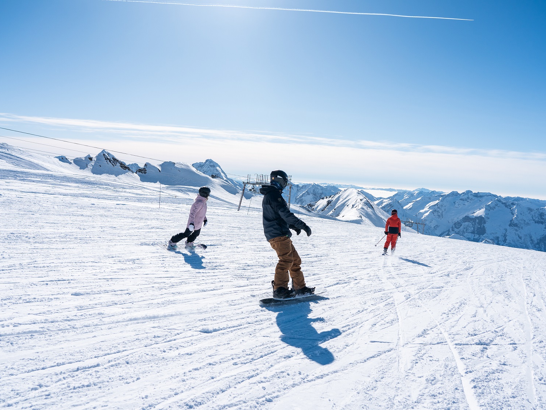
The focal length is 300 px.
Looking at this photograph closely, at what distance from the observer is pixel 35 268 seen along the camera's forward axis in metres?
5.50

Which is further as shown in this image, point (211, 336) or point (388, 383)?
point (211, 336)

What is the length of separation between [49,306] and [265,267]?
4.37 m

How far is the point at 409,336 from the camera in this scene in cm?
398

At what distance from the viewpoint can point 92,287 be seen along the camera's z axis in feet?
16.0

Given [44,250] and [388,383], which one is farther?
[44,250]

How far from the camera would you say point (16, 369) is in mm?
2738

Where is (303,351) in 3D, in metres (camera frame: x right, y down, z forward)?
(0.35, 1.68, 3.45)

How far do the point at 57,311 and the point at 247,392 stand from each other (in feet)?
9.51

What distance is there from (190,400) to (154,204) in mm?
18945

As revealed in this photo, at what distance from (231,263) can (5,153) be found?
220 feet

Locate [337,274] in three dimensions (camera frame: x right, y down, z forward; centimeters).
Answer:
(153, 165, 711)

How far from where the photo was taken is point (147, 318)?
3977 millimetres

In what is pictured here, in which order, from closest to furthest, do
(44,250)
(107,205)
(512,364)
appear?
(512,364), (44,250), (107,205)

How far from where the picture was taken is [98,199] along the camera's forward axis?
722 inches

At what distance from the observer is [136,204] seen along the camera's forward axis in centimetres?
1809

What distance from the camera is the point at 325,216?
5292 centimetres

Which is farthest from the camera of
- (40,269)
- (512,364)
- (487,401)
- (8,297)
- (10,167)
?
(10,167)

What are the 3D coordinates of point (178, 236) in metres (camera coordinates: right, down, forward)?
(-2.59, 0.87, 8.29)

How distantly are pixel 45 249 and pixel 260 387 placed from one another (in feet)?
21.2

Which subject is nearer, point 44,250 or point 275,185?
point 275,185

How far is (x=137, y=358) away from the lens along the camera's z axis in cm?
305

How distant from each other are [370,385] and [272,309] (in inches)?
81.6
